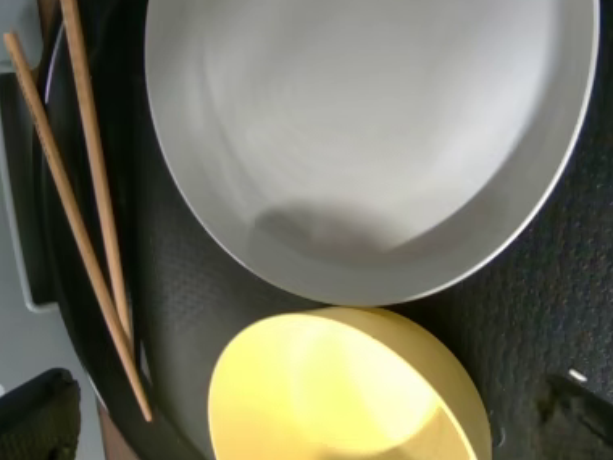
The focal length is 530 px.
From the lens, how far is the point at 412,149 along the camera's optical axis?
200 millimetres

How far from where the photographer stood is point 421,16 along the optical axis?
0.611 ft

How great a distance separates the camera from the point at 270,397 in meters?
0.242

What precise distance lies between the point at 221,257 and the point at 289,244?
0.049m

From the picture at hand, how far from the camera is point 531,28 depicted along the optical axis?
167 mm

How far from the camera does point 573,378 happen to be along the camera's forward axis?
0.188 metres

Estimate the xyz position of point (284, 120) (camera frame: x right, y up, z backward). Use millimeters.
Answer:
(-10, 48, -229)

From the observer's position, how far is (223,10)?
231 mm

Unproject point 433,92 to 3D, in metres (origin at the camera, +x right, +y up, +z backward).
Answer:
(0.046, 0.050, -0.190)

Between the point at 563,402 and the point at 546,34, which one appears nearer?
the point at 563,402

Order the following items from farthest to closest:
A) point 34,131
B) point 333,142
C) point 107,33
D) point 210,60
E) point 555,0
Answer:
1. point 34,131
2. point 107,33
3. point 210,60
4. point 333,142
5. point 555,0

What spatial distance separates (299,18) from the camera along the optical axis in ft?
0.702

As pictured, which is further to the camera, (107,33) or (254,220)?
(107,33)

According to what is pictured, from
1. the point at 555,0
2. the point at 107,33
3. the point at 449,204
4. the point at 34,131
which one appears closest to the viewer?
the point at 555,0

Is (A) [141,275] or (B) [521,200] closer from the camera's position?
(B) [521,200]

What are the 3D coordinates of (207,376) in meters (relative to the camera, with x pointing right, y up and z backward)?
(-0.056, -0.083, -0.298)

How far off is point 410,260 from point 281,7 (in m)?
0.118

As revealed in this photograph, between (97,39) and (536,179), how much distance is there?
23.1cm

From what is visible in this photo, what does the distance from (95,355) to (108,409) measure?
3.5 centimetres

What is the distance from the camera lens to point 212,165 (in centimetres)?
24.9

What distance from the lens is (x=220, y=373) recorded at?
0.715 feet

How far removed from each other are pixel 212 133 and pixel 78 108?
0.101m

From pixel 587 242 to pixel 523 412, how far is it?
7.1 cm
